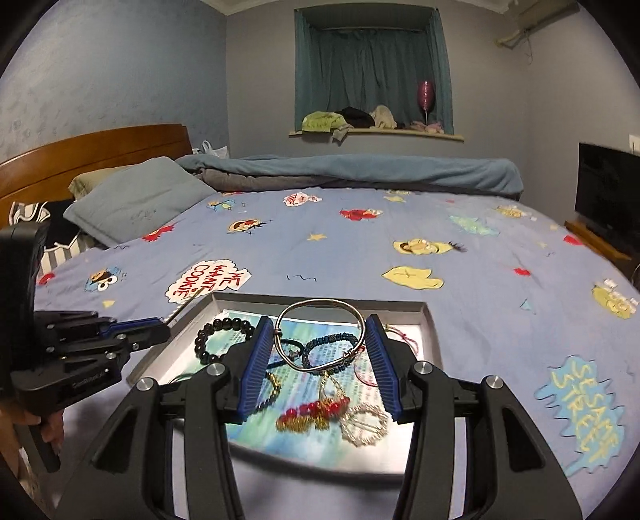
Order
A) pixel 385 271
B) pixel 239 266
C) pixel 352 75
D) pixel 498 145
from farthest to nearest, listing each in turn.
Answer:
pixel 352 75
pixel 498 145
pixel 239 266
pixel 385 271

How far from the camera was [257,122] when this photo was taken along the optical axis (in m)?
2.086

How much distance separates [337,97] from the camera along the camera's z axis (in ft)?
7.527

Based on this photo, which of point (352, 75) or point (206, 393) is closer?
point (206, 393)

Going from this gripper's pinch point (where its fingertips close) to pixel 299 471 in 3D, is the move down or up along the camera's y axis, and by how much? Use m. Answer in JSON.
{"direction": "down", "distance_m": 0.113}

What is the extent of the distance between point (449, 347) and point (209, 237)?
62.6cm

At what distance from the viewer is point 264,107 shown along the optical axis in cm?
200.4

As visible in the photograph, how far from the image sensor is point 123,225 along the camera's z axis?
25.38 inches

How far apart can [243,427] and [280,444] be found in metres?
0.040

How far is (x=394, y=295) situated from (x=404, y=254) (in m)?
0.148

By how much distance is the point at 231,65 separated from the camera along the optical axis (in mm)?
1809

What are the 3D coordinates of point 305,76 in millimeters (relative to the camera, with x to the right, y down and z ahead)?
(-115, -1772, 1863)

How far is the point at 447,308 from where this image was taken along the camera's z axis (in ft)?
0.970

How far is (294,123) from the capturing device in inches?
80.49

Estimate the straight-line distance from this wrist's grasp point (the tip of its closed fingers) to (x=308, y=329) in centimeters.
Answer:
17.1

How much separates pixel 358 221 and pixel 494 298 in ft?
1.429

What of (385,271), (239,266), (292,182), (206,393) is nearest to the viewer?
(206,393)

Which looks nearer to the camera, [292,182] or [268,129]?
[292,182]

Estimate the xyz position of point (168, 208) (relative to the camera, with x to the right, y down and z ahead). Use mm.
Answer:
(-601, -217, 851)

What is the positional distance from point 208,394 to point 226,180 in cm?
127.8

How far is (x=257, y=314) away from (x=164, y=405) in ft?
0.891

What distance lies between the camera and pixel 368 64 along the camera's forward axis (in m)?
2.058

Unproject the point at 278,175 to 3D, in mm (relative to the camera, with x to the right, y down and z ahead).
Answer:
(-185, -415, 1125)

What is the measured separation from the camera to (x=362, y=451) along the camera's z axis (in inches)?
5.86

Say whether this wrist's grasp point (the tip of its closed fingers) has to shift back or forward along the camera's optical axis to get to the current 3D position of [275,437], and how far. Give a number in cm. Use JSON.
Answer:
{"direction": "forward", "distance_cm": 3.8}

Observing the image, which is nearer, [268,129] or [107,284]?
[107,284]

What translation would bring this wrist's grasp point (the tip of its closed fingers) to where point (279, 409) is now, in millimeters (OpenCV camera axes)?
(-36, 99, 67)
